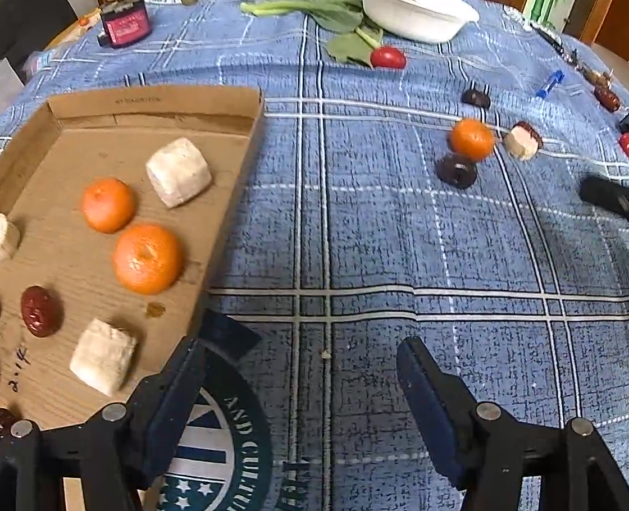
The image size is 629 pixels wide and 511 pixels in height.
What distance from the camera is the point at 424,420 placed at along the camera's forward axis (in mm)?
84

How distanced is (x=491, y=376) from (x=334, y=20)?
0.37 metres

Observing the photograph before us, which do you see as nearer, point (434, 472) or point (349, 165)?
point (434, 472)

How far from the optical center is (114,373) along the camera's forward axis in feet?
0.43

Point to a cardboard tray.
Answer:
(203, 260)

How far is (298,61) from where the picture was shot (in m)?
0.26

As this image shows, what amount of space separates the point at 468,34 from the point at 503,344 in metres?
0.40

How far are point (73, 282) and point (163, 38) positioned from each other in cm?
31.1

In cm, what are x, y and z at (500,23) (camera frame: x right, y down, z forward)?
(29.8, -36.2, 39.5)

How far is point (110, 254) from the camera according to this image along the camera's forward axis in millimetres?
180

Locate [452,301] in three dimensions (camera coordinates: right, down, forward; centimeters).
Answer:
(7.6, 2.6, 18.0)

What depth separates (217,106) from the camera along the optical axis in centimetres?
21.2

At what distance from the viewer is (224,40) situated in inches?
12.21

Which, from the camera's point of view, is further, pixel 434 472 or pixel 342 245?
pixel 342 245

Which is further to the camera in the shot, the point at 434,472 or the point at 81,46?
the point at 81,46

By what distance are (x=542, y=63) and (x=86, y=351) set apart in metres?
0.57

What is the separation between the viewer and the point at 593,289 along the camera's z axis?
18.5 cm

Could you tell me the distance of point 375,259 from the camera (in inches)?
7.41
